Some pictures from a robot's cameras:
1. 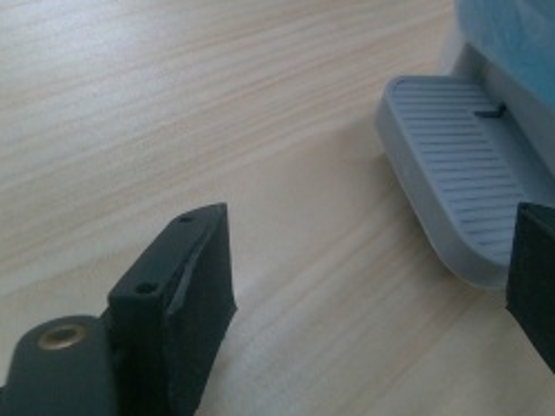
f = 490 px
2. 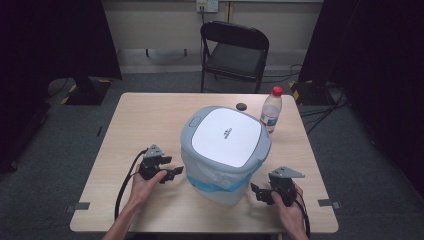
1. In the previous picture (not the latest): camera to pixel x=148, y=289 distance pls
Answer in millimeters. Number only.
73
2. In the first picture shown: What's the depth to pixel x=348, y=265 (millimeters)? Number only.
143
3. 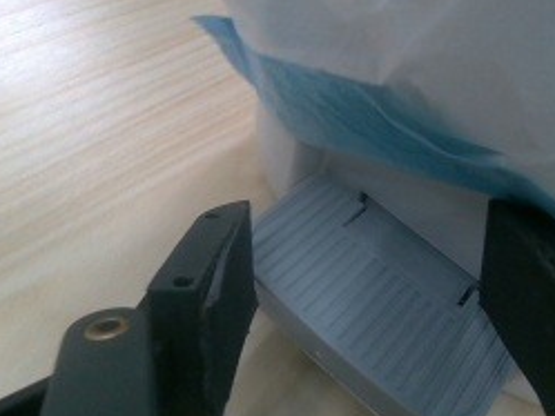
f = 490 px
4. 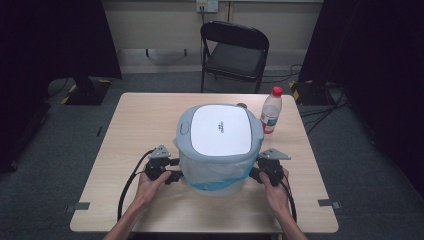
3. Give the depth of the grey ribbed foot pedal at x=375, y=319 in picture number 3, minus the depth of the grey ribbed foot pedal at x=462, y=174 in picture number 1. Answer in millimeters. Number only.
-39
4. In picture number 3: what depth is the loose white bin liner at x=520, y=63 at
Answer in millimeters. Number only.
66
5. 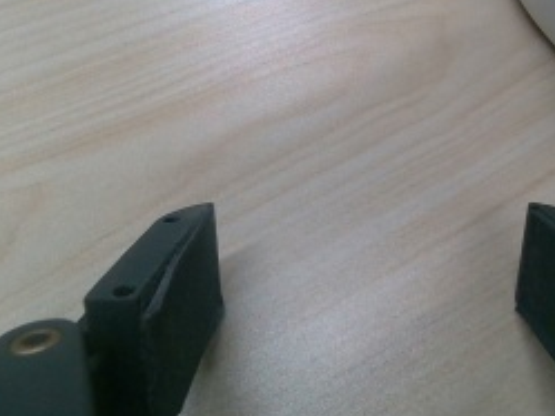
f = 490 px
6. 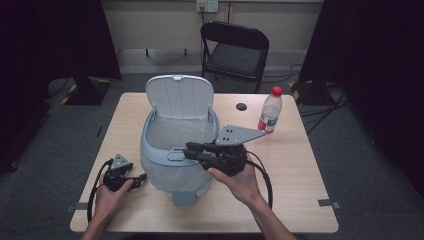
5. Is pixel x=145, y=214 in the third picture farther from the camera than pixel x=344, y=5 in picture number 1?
no
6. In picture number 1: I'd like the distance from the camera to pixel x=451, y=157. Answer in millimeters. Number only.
144
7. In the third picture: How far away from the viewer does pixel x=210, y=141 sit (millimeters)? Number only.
181
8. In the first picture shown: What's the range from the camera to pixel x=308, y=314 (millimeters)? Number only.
133
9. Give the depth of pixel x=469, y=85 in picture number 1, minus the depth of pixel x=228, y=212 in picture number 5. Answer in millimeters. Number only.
37
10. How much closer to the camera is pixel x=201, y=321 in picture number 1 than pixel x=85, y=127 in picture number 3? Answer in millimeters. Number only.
93
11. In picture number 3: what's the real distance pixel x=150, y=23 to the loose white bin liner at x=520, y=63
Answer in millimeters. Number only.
185
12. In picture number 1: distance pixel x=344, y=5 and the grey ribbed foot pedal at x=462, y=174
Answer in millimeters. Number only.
120
